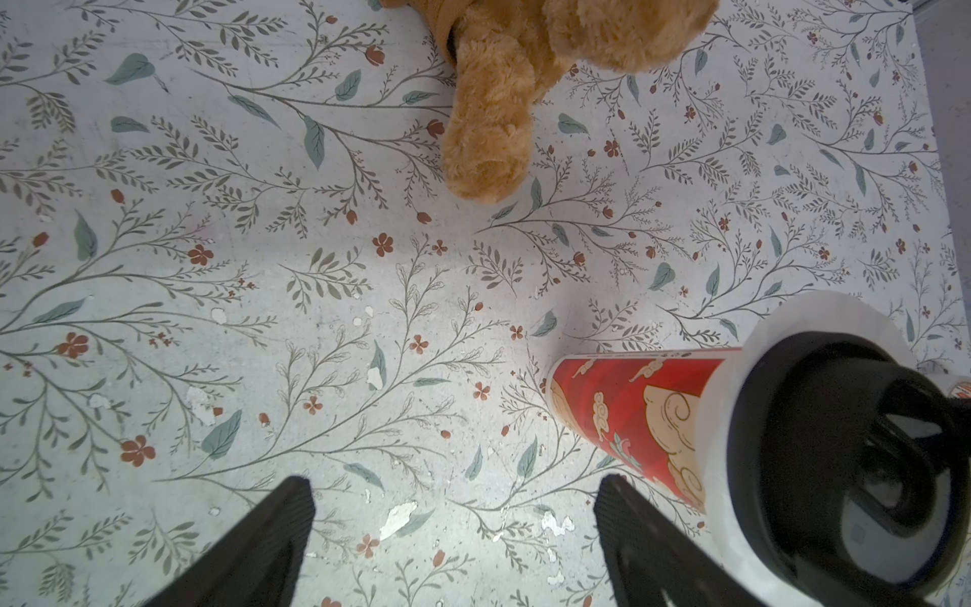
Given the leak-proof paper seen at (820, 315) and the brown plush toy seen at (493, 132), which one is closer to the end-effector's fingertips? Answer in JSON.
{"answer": "leak-proof paper"}
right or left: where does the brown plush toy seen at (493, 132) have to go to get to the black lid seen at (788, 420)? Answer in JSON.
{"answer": "right"}
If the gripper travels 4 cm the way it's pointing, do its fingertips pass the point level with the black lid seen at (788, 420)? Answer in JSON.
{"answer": true}
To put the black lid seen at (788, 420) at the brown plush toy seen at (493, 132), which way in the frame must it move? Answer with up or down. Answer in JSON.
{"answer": "up"}
